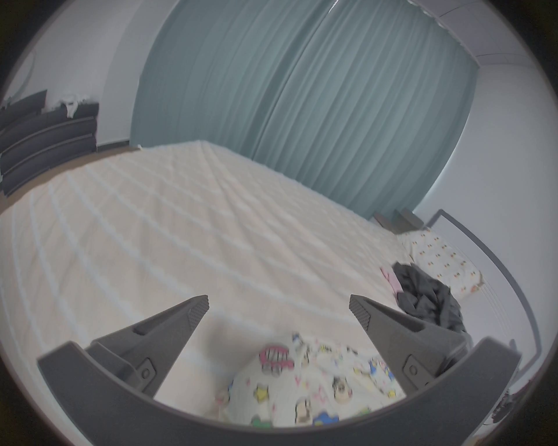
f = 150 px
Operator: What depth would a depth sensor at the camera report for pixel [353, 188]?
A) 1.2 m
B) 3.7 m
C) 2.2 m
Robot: A) 1.2 m
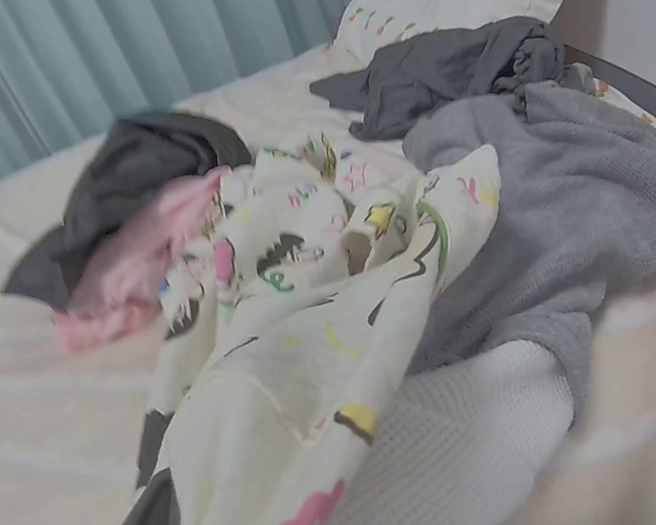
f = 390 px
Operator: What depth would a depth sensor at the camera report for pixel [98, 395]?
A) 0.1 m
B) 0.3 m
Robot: B) 0.3 m
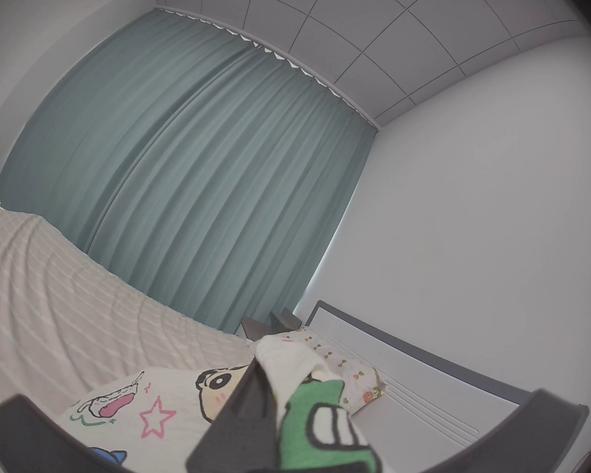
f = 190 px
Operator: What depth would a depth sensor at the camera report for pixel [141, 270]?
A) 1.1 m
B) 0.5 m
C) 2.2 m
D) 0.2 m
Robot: A) 1.1 m
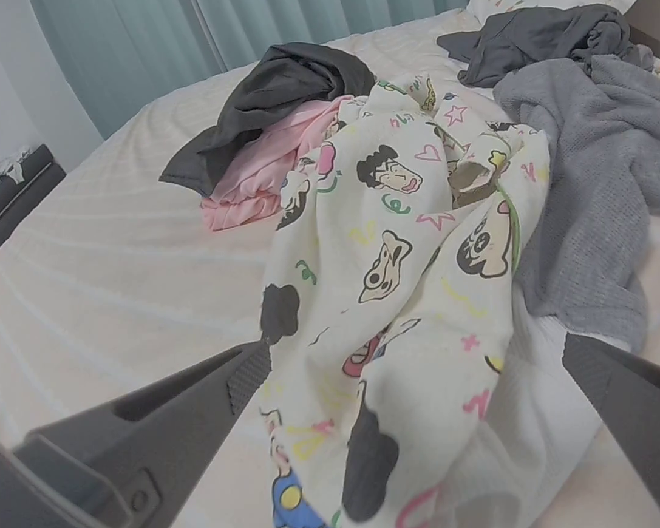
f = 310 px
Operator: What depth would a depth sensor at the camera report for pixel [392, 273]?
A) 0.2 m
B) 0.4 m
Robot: A) 0.2 m
